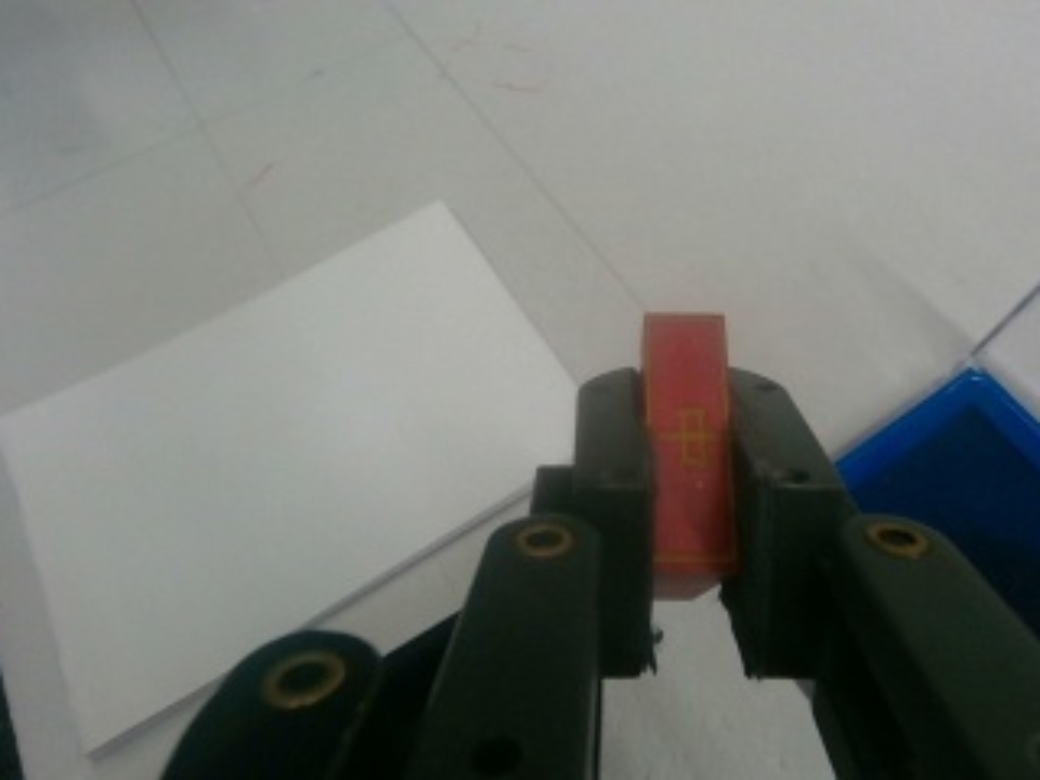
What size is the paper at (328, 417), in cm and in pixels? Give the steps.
True size ≈ 14.8 cm
Edges: (43, 586), (513, 309)
Apparent size = sqrt((513 - 43)^2 + (586 - 309)^2) = 546 px
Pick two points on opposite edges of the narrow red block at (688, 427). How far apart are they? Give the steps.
True size ≈ 3.7 cm
Edges: (683, 318), (696, 594)
Apparent size = sqrt((696 - 683)^2 + (594 - 318)^2) = 276 px
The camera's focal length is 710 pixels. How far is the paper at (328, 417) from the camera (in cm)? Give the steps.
Depth = focal length * true size / apparent size = 710 * 14.8 / 546 = 19.2 cm
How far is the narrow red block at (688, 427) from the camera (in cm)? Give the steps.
Depth = focal length * true size / apparent size = 710 * 3.7 / 276 = 9.5 cm
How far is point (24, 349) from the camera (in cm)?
22.9
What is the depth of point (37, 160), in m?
0.27
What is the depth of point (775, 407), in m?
0.09
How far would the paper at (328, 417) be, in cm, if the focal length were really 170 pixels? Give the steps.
Depth = focal length * true size / apparent size = 170 * 14.8 / 546 = 4.6 cm
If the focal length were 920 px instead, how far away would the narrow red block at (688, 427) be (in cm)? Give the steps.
Depth = focal length * true size / apparent size = 920 * 3.7 / 276 = 12.3 cm
